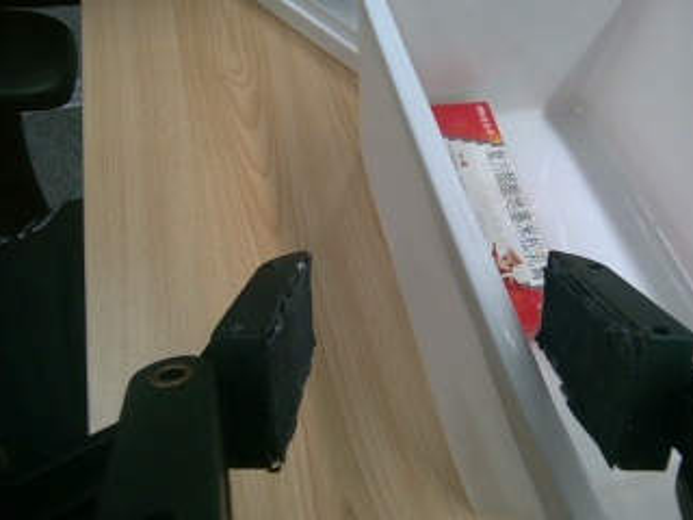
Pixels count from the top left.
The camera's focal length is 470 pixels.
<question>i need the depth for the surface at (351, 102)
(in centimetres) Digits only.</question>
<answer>30.7</answer>
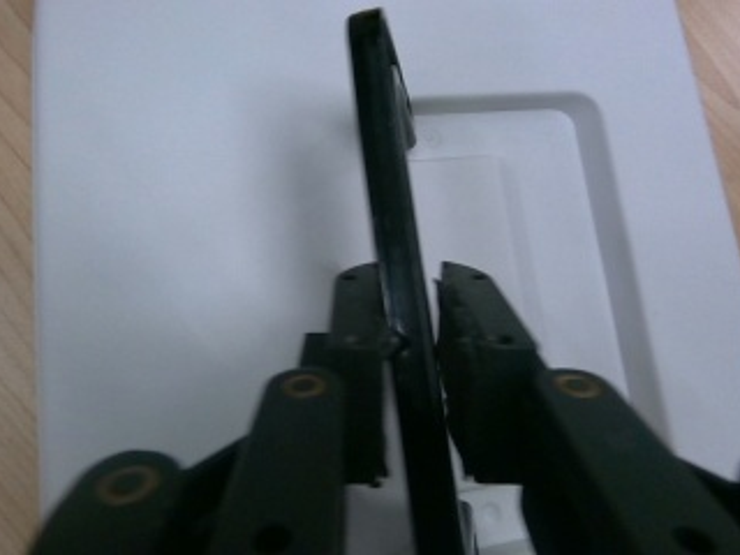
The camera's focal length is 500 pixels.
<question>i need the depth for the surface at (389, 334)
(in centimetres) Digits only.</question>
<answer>7.9</answer>
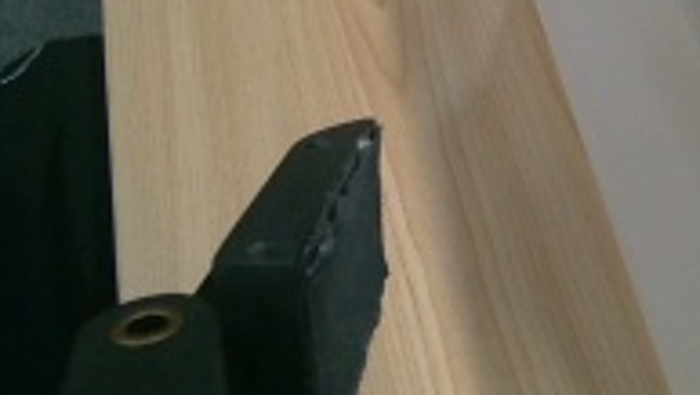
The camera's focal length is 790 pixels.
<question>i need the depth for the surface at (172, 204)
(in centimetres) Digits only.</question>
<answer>26.9</answer>
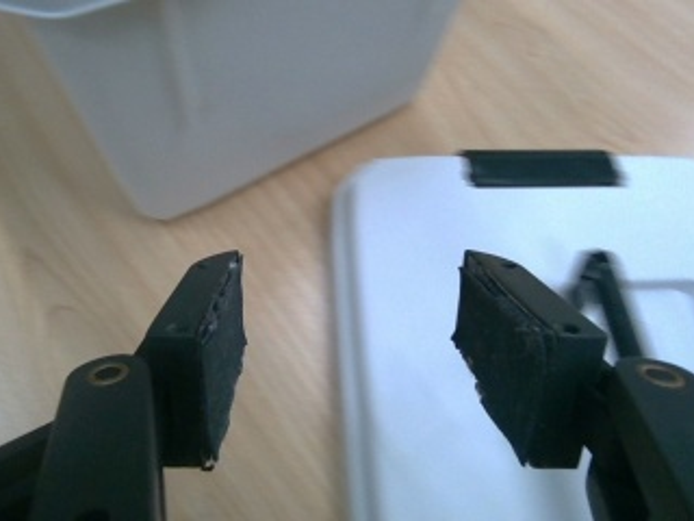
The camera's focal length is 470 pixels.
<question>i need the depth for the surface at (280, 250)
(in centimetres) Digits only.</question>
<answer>20.8</answer>
